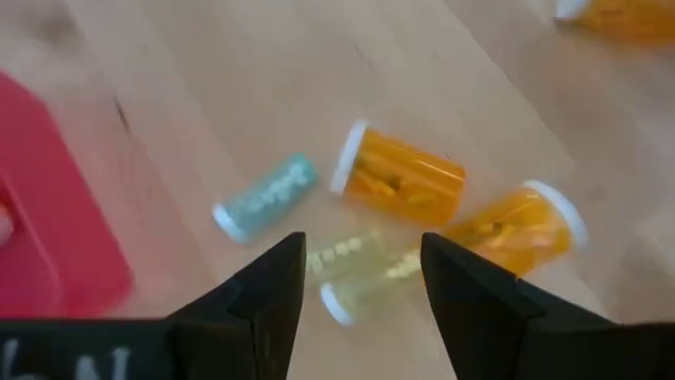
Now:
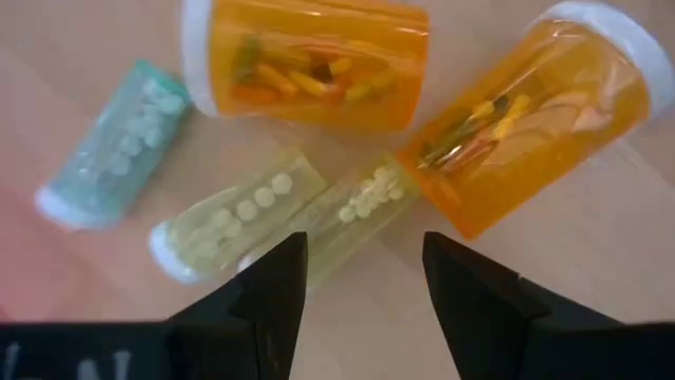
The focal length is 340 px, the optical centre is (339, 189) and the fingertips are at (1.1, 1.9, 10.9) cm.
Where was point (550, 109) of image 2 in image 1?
[521, 232]
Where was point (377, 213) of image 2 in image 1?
[412, 276]
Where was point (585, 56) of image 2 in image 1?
[540, 209]
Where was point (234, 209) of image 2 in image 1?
[321, 253]
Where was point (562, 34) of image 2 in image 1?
[530, 196]
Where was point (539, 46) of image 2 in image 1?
[519, 199]
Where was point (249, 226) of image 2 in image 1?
[329, 265]
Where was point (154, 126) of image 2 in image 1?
[287, 190]
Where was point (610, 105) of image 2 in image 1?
[551, 236]
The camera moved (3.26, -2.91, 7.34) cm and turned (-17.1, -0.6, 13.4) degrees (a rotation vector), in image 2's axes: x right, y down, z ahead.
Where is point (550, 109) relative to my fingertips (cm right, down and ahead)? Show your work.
Match in image 1: (521, 232)
Lens distortion: small
With the camera's turn undone = (521, 232) rotated by (17.1, 0.6, -13.4) degrees = (523, 85)
Disparity in x = 523 - 550 = -27 px
Pixels from centre = 523 - 339 = 184 px
Depth = (focal length × move right - pixels from centre × move ahead) / disparity = (340 × 3.26 - 184 × 7.34) / (-27) = (1108.4 - 1350.56) / (-27) = -242.16 / (-27) = 9.0 cm
Right of the camera = (x - centre x) × depth / focal length = (550 - 339) × 9.0 / 340 = 5.6 cm
Down from the camera = (y - centre y) × depth / focal length = (109 - 189) × 9.0 / 340 = -2.1 cm
From the fingertips = (right, down, depth) - fingertips = (5.6, -2.1, 9.0) - (1.1, 1.9, 10.9) = (4.5, -4.0, -1.9) cm
Would the fingertips close on that exact spot? no
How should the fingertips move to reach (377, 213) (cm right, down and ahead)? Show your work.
Match in image 1: (412, 276)
Lens distortion: small
With the camera's turn undone = (412, 276) rotated by (17.1, 0.6, -13.4) degrees = (420, 155)
Disparity in y = 155 - 213 = -58 px
Pixels from centre = 155 - 189 = -34 px
Depth = (focal length × move down - pixels from centre × move ahead) / disparity = (340 × (-2.91) - (-34) × 7.34) / (-58) = (-989.4 - (-249.56)) / (-58) = -739.84 / (-58) = 12.8 cm
Right of the camera = (x - centre x) × depth / focal length = (377 - 339) × 12.8 / 340 = 1.4 cm
Down from the camera = (y - centre y) × depth / focal length = (213 - 189) × 12.8 / 340 = 0.9 cm
From the fingertips = (right, down, depth) - fingertips = (1.4, 0.9, 12.8) - (1.1, 1.9, 10.9) = (0.3, -1.0, 1.9) cm
Would the fingertips close on that exact spot? no
